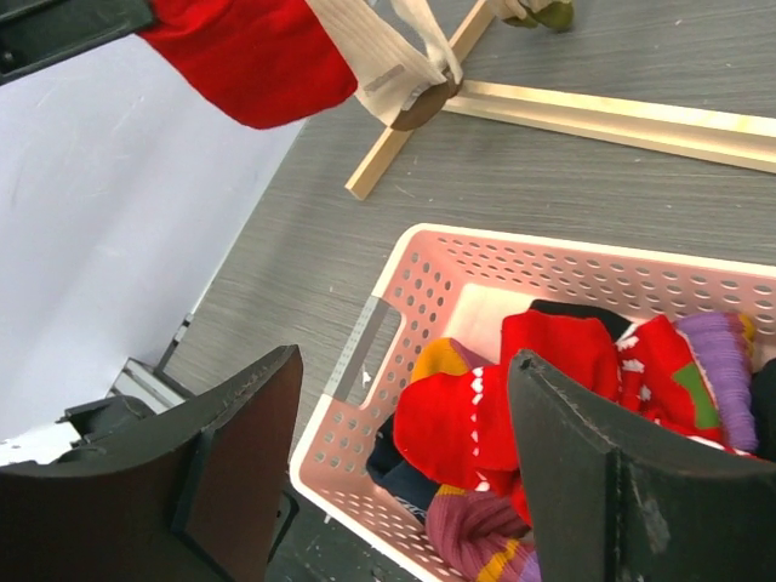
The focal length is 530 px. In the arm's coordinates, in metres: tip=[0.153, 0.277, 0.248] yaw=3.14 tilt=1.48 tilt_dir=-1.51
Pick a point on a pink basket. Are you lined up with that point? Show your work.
Pink basket: pixel (464, 275)
Going straight down, the gripper lands at: (624, 507)
Error right in the picture ≈ -0.082 m
Error up in the picture ≈ 0.190 m
Picture right, in the arm's axes = (cos(yaw), sin(yaw)) = (cos(3.14), sin(3.14)) = (-1.000, 0.002)
Picture up, in the arm's axes = (-sin(yaw), cos(yaw)) = (-0.002, -1.000)
Move = error right × picture right + error up × picture up = -0.082 × (-1.000, 0.002) + 0.190 × (-0.002, -1.000) = (0.082, -0.190) m
New position = tip + move = (0.153, 0.277) + (0.082, -0.190) = (0.235, 0.087) m
Distance to move = √(0.082² + (-0.190)²) = 0.207 m
Lined up (within 0.02 m)? 0.207 ≥ 0.02, so no
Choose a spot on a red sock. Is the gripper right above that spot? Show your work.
Red sock: pixel (251, 51)
Going straight down, the gripper lands at: (624, 507)
Error right in the picture ≈ -0.083 m
Error up in the picture ≈ 0.199 m
Picture right, in the arm's axes = (cos(yaw), sin(yaw)) = (cos(3.14), sin(3.14)) = (-1.000, 0.002)
Picture up, in the arm's axes = (-sin(yaw), cos(yaw)) = (-0.002, -1.000)
Move = error right × picture right + error up × picture up = -0.083 × (-1.000, 0.002) + 0.199 × (-0.002, -1.000) = (0.083, -0.199) m
New position = tip + move = (0.153, 0.277) + (0.083, -0.199) = (0.236, 0.078) m
Distance to move = √(0.083² + (-0.199)²) = 0.216 m
Lined up (within 0.02 m)? 0.216 ≥ 0.02, so no
